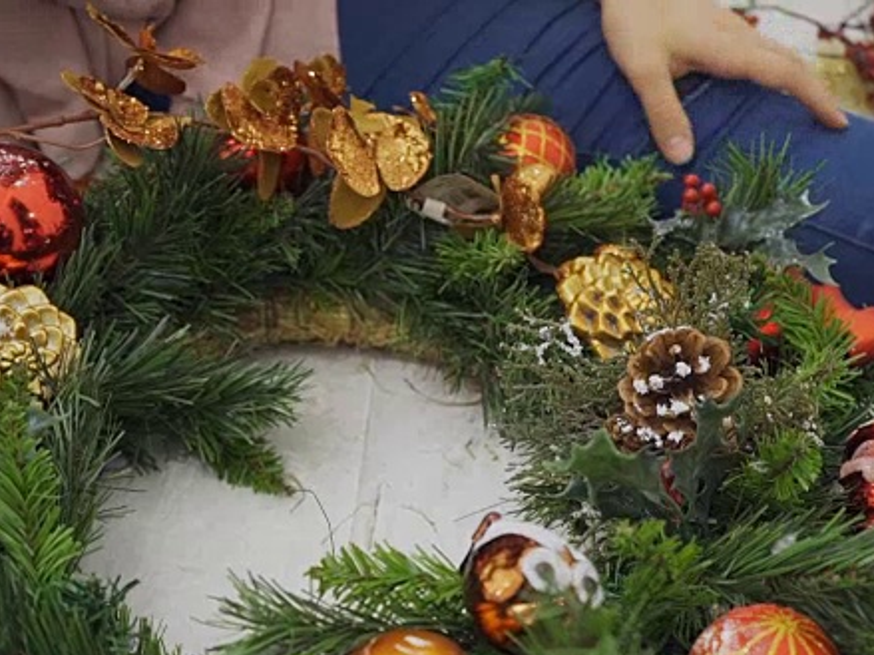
How far is the surface at (277,321) from where the picture was taken? Round it. 112 centimeters
distance from camera to the surface at (160,524)? Round it. 105 centimeters
Is the pine cone near (675,385) nearer to the camera than the surface at (411,353), or the other way round? the pine cone near (675,385)
Depth to the surface at (781,100), please. Round it. 117 centimeters
Roughly how far is the surface at (160,524) from the pine cone near (675,385) in the actual scene? Round it. 26 centimeters
For the log: distance between the surface at (411,353) and the surface at (781,100)? Round it. 24 centimeters
